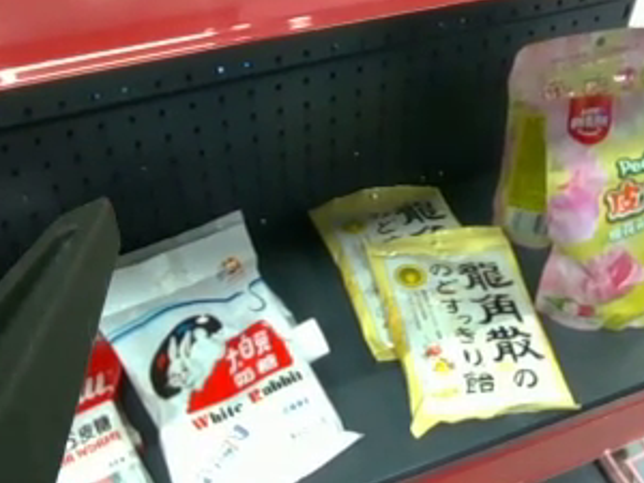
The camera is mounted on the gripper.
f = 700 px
| the spot at pixel (492,235) depth value | 64.1cm. |
| the spot at pixel (527,363) camera distance | 54.8cm. |
| nearer item, the spot at pixel (567,411) vs the spot at pixel (490,46) | The spot at pixel (567,411). |
